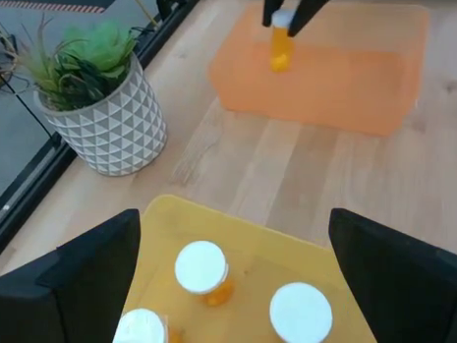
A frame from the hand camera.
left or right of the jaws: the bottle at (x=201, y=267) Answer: left
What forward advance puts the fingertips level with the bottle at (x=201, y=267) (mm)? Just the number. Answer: 127
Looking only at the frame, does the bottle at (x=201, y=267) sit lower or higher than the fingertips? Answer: lower
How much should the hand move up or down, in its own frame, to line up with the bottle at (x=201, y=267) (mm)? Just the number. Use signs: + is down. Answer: 115
